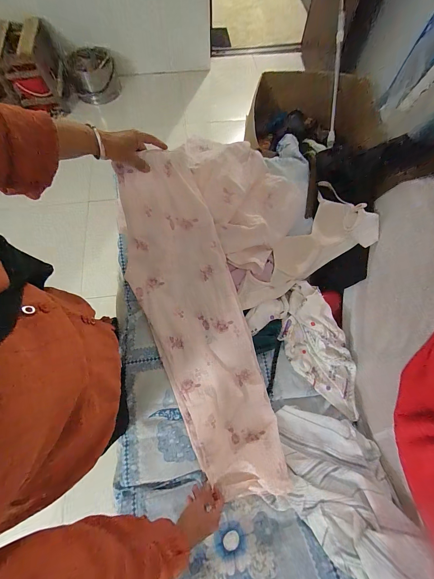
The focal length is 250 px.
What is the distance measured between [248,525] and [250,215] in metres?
0.686

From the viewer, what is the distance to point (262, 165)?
685 millimetres

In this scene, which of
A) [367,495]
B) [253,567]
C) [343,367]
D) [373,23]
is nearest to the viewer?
[253,567]

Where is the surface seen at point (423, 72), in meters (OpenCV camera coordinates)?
(0.862, -0.905, 1.061)

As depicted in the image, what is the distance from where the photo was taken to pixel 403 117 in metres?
1.161

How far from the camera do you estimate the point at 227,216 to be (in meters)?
0.655

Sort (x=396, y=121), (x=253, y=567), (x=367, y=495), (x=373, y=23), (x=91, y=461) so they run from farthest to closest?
(x=373, y=23), (x=396, y=121), (x=367, y=495), (x=253, y=567), (x=91, y=461)

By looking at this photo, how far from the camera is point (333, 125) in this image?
4.692ft

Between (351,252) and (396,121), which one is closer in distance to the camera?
(351,252)

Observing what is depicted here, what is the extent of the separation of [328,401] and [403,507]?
23.5cm

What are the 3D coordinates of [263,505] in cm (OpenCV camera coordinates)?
(9.9, 46.2, 54.2)

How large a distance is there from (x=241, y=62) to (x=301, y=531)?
2772 mm

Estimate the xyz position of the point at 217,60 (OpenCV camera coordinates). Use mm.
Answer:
(2, -1887, 2097)

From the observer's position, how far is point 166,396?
0.634 meters

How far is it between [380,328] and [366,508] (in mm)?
374

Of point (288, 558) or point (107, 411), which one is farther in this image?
point (288, 558)

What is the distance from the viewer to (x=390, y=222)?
0.625 m

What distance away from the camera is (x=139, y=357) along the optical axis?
667mm

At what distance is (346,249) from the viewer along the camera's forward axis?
0.696 m

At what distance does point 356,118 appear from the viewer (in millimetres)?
1395

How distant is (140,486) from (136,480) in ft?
0.052

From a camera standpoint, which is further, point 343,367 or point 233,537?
point 343,367

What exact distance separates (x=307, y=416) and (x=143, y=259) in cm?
55.2
